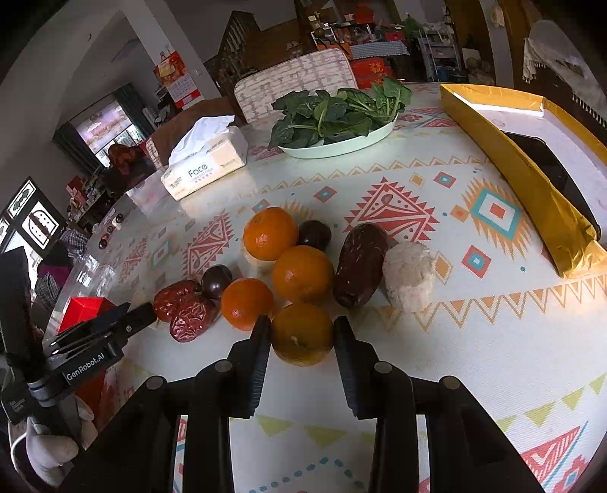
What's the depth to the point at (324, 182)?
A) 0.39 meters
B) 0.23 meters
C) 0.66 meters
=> B
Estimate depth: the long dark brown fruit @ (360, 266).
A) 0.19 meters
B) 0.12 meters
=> B
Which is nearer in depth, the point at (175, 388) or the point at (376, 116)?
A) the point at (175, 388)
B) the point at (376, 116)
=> A
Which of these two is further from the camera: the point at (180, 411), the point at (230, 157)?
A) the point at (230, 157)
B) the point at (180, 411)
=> A
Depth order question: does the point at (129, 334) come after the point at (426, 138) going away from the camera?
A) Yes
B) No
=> B
